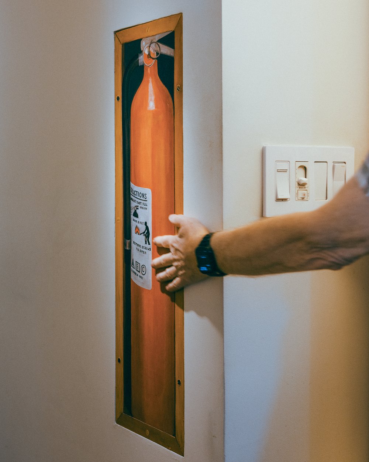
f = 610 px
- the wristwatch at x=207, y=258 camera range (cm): 94.0
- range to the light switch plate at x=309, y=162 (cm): 99.6
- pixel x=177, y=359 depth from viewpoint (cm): 103.8
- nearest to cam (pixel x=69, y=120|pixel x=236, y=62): pixel x=236, y=62
